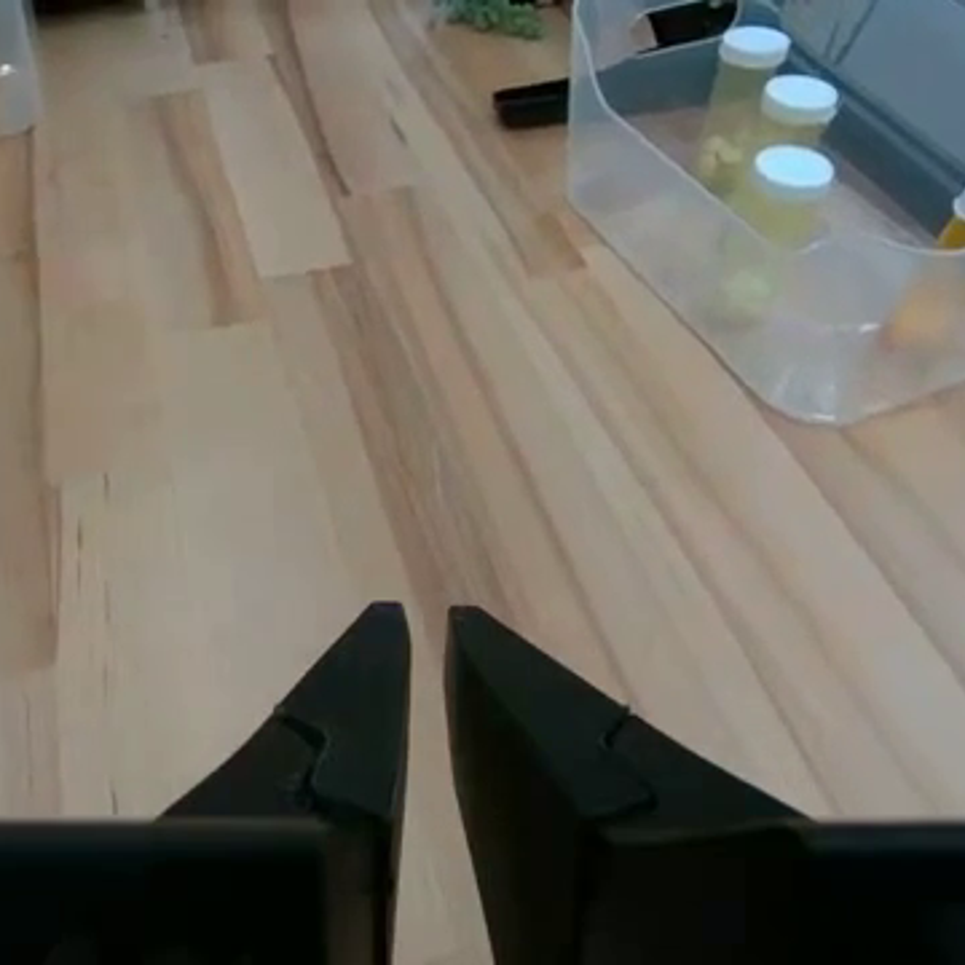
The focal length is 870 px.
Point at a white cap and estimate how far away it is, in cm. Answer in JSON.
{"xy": [754, 44], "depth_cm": 35.7}
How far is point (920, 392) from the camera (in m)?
0.31
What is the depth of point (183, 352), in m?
0.35
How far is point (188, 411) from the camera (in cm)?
32.7
